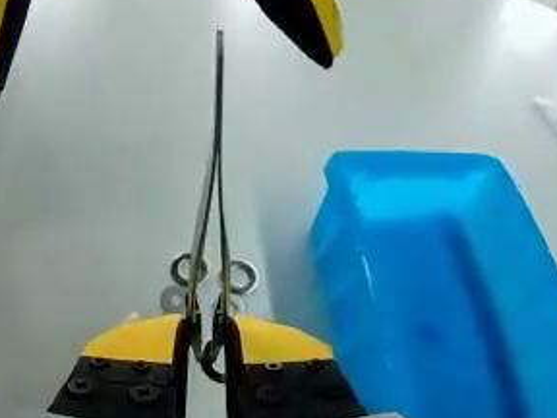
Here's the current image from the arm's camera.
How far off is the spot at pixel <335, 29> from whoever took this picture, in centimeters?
13.9 centimeters
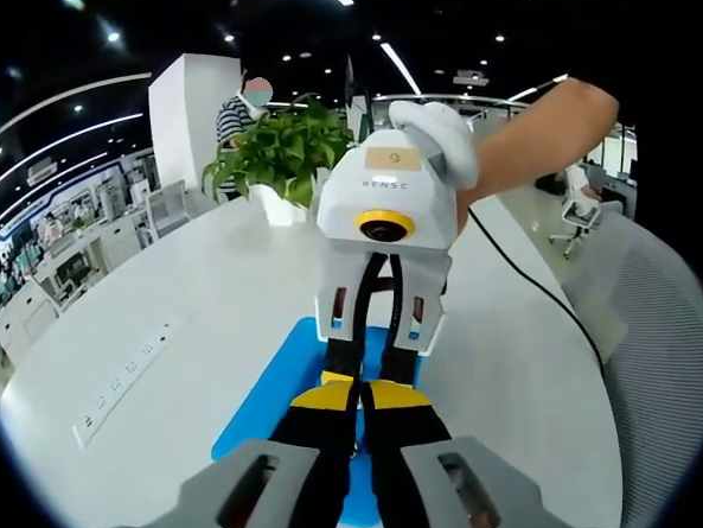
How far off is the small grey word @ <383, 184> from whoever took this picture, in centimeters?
10.1 centimeters
